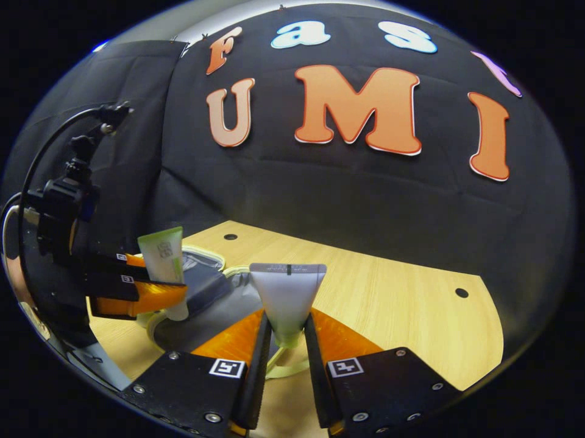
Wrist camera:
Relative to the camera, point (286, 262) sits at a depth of 56.1 centimeters.
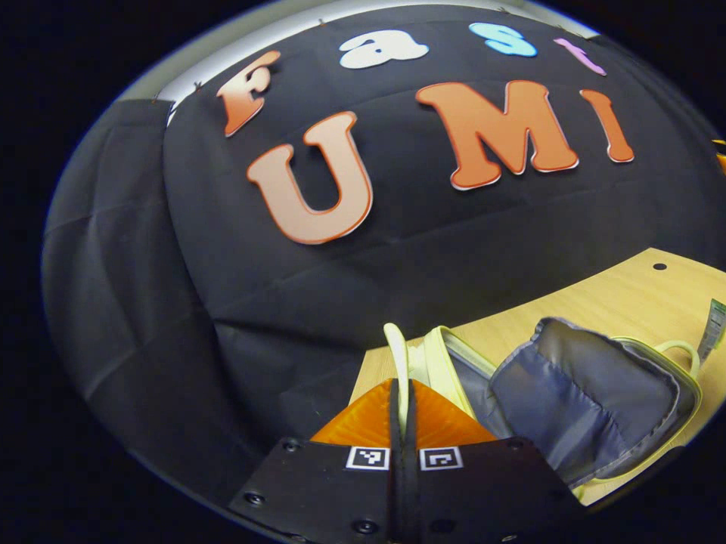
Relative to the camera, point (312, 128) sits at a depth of 47.0 centimeters.
